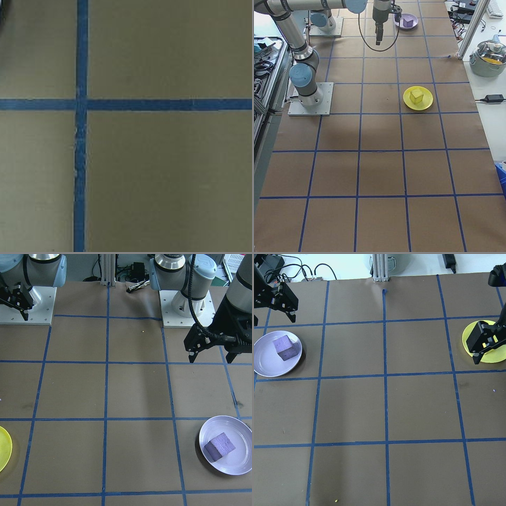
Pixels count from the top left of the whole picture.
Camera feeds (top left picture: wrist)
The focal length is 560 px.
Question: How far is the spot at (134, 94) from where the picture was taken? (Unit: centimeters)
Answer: 48.5

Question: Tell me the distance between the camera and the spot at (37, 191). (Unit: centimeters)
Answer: 48.9

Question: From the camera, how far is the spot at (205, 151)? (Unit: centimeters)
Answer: 50.0

